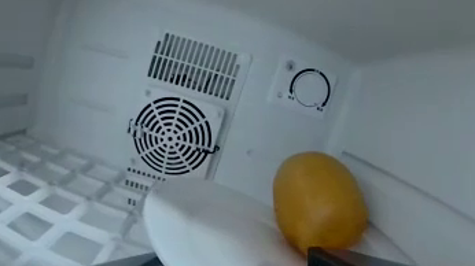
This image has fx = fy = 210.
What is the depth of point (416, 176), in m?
0.11
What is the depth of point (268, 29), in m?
0.18
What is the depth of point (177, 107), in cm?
18.6
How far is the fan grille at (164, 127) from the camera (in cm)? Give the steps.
Real size ≈ 7.7 cm
Endpoints: (144, 107), (200, 164)
Apparent size = √((200 - 144)² + (164 - 107)²) = 80 px
Distance = focal length · real size / apparent size = 210 · 7.7 / 80 = 20.2 cm
